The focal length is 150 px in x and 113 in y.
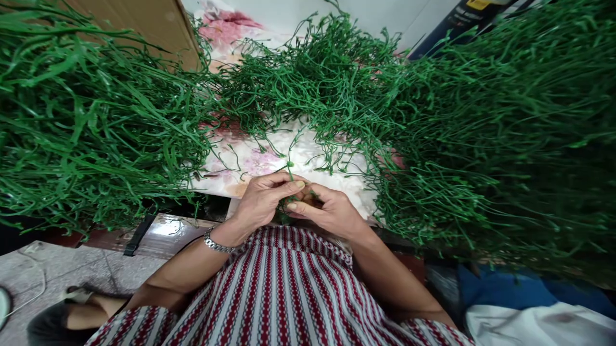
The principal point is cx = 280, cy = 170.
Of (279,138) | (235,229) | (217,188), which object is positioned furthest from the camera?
(279,138)

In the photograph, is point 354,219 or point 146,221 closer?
point 354,219

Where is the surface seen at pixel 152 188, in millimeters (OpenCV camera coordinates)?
(-163, 30, 194)

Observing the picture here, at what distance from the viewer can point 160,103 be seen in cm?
21.3

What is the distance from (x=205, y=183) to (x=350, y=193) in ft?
0.85

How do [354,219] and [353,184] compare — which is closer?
[354,219]

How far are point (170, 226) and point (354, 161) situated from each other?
59.7cm

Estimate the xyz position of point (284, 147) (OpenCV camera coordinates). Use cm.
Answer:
(1.0, -5.9, 30.1)

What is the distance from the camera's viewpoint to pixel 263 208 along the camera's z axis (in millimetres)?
178

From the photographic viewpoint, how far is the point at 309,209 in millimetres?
209

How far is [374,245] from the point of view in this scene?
19.8 centimetres

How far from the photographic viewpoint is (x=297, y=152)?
0.30 meters

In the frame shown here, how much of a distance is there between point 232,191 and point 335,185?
184mm

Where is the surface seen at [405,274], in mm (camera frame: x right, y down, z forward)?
(175, 194, 212)

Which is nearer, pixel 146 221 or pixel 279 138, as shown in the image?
pixel 279 138

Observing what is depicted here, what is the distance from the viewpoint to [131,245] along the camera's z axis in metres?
0.47

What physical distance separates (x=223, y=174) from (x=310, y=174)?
6.26 inches

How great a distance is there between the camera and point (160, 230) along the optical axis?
19.02 inches

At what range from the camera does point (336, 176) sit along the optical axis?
28.5 centimetres

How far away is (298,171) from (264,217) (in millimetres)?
133

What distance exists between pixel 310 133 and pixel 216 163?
0.20 meters

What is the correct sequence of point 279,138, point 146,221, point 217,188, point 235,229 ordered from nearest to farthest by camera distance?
point 235,229 < point 217,188 < point 279,138 < point 146,221

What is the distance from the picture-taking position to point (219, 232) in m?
0.20
